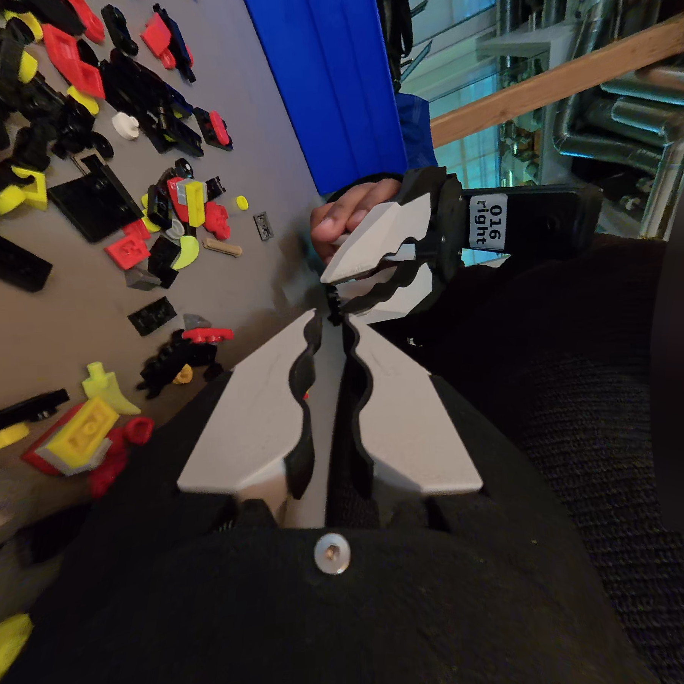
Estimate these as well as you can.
Prompt: If I drew a straight line from the point at 549,464 to the point at 590,135, how long would it be? In meters, please. Digits only.
Response: 4.119

Prompt: I'd like to know which is nearer the camera: the point at 197,479 or the point at 118,322.
Response: point at 197,479

Prompt: ok so the point at 590,135 and the point at 568,334, which one is further away from the camera in this shot
Response: point at 590,135

Prompt: Checking: how far is the point at 303,118 from my camera right now? In meters, please. Digits only.
Response: 0.309

Prompt: What distance is the point at 545,73 from the camera at? In meters, please. Digits only.
Response: 2.189

Prompt: depth of the point at 549,464
In meters, please. Digits only.
Response: 0.193

